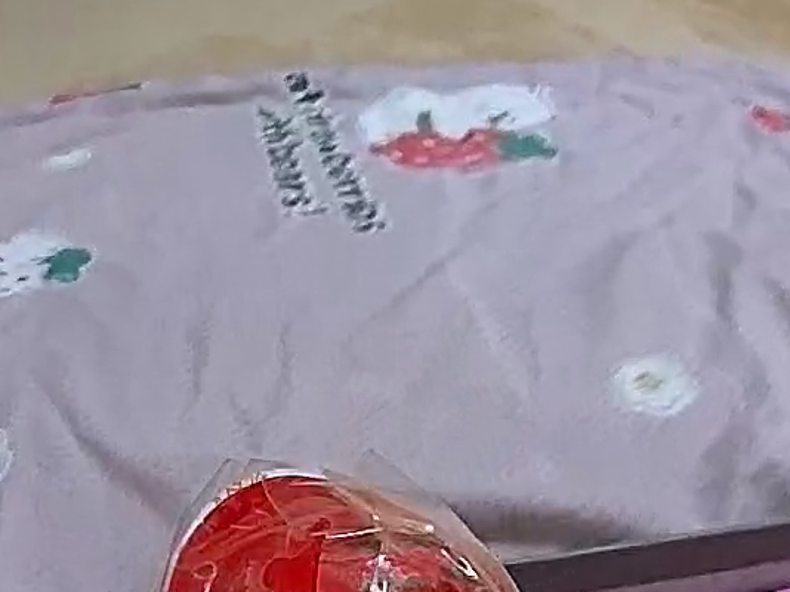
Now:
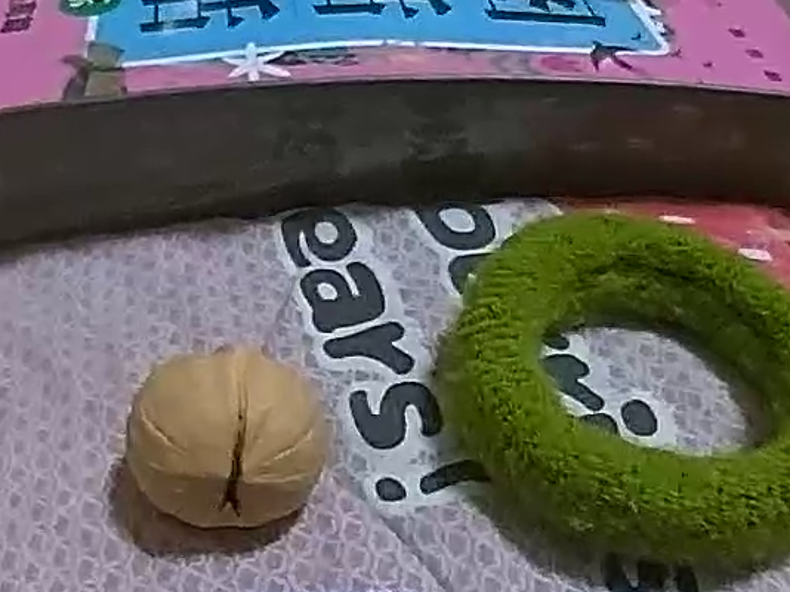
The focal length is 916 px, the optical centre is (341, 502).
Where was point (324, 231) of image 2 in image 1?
out of view
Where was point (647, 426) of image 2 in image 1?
out of view
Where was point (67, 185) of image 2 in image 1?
out of view
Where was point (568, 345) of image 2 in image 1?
out of view
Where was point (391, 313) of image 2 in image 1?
out of view
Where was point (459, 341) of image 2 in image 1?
out of view
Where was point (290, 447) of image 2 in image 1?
out of view
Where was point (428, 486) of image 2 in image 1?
out of view
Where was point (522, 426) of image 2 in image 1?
out of view
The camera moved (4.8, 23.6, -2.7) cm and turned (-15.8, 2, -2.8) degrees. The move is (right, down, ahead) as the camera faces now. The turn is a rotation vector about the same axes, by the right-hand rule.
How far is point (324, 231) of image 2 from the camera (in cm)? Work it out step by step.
Match in image 1: out of view, so can't triangulate
Depth ~ 19.9 cm
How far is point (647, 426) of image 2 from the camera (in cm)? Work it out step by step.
Match in image 1: out of view, so can't triangulate
Depth ~ 16.5 cm
